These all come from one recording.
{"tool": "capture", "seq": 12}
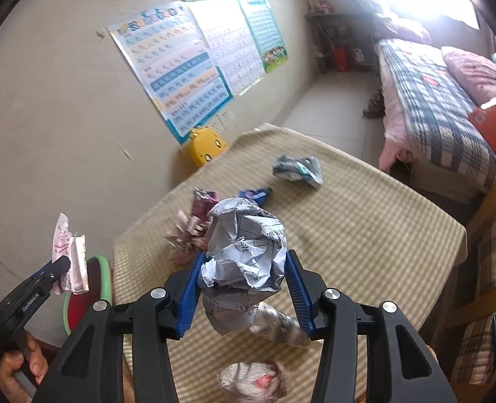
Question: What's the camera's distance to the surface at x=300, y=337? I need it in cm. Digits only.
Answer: 16.8

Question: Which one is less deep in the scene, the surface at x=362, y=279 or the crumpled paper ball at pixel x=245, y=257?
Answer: crumpled paper ball at pixel x=245, y=257

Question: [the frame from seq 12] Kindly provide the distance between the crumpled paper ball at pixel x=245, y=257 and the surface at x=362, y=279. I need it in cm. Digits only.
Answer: 19.9

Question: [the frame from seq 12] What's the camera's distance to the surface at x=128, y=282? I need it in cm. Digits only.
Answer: 33.6

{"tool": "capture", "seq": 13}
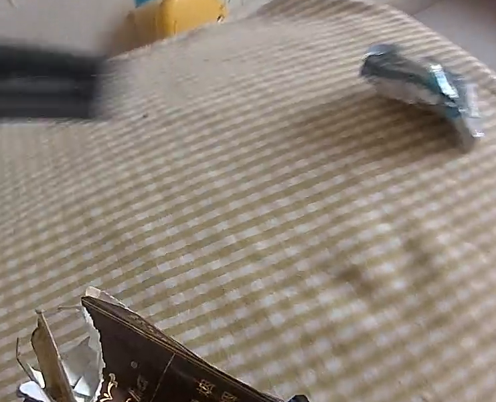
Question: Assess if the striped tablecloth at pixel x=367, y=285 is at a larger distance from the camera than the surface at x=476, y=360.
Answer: yes

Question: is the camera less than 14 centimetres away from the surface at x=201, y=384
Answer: yes

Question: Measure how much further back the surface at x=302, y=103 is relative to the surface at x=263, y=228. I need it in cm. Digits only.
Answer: 7.2

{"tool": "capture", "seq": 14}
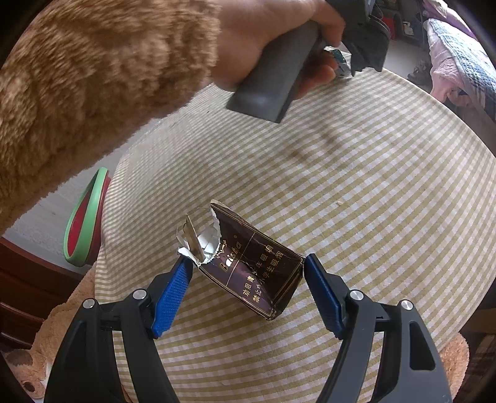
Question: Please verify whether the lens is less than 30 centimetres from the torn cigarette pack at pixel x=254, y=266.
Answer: yes

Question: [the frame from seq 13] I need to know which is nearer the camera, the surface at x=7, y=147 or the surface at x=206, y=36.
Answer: surface at x=7, y=147

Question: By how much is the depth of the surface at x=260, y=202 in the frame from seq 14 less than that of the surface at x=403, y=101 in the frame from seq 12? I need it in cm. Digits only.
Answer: 18.5

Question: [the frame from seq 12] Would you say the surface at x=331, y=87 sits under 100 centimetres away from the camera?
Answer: no

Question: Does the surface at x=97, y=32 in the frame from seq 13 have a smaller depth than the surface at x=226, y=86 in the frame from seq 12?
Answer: yes

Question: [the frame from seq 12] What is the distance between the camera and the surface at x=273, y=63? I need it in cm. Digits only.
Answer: 113.5

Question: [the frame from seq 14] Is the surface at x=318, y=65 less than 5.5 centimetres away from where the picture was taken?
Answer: no

